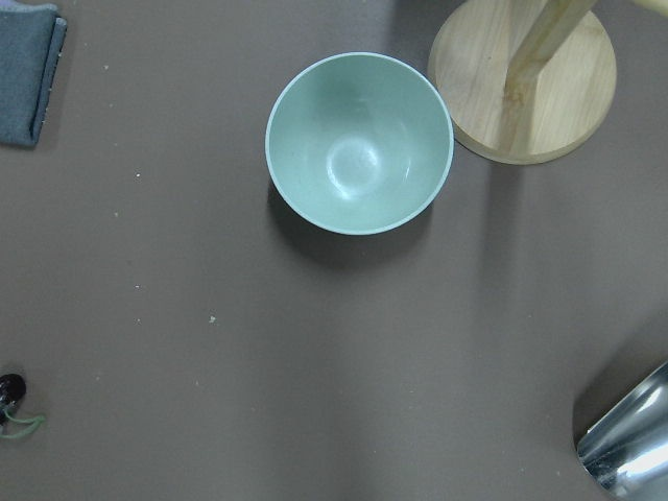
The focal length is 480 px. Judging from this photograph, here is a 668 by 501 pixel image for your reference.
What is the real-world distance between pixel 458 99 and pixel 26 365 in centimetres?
41.8

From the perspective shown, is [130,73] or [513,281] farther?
[130,73]

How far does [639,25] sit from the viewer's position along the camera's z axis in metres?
0.400

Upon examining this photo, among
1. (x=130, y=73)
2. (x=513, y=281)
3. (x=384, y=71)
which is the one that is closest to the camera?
(x=384, y=71)

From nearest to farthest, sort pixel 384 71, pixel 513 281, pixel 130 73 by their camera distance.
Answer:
pixel 384 71 < pixel 513 281 < pixel 130 73

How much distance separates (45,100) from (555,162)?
435 mm

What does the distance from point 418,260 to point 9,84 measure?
1.243 ft

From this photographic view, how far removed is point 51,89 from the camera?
42.2cm

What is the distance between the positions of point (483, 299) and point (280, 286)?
6.44 inches

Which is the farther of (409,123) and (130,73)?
(130,73)

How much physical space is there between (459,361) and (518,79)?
0.748ft

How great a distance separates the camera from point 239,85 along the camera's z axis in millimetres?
413

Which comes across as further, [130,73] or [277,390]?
[130,73]

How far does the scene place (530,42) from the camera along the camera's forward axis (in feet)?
1.105

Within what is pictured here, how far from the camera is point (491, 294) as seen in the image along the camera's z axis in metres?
0.384

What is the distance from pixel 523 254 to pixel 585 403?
0.404 feet

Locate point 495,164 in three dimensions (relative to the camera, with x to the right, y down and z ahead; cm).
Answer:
(13.1, -6.9, 39.5)

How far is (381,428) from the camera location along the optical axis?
378 mm

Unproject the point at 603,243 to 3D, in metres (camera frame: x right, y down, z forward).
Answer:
(0.213, -0.004, 0.383)

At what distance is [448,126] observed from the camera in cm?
34.2

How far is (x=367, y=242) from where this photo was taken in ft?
1.292

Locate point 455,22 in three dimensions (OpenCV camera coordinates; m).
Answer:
(0.099, -0.187, 0.399)

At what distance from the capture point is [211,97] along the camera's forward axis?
413 millimetres
